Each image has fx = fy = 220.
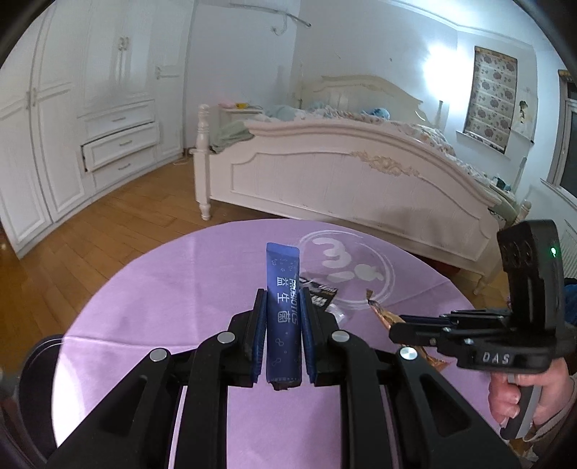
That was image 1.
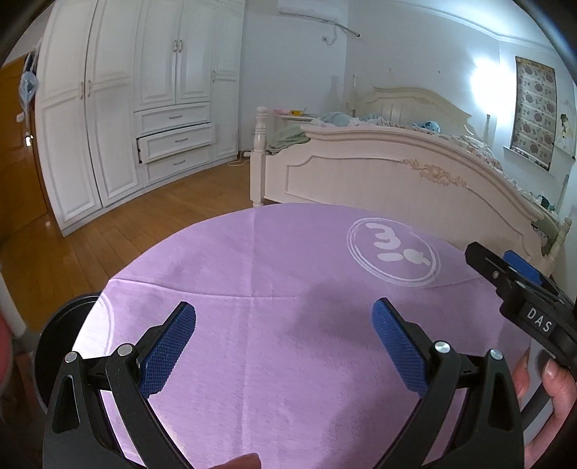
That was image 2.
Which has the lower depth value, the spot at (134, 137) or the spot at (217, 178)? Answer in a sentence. Measured from the camera, the closer of the spot at (134, 137) and the spot at (217, 178) is the spot at (134, 137).
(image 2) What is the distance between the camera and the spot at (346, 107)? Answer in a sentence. The spot at (346, 107) is at a depth of 262 cm.
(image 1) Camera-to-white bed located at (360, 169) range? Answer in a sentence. From the lens, the white bed located at (360, 169) is about 95 cm away.
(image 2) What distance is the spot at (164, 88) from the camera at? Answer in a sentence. Measured from the camera, the spot at (164, 88) is 145 cm away.
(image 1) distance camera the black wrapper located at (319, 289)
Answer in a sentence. The distance from the camera to the black wrapper located at (319, 289) is 25 cm.
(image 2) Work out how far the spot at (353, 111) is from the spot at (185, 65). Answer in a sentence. The 3D distance between the spot at (353, 111) and the spot at (185, 65) comes to 222 cm.
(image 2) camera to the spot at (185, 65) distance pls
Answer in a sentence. The distance between the lens and the spot at (185, 65) is 148 cm.
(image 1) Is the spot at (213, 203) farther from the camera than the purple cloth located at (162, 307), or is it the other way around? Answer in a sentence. Out of the spot at (213, 203) and the purple cloth located at (162, 307), the one further from the camera is the spot at (213, 203).
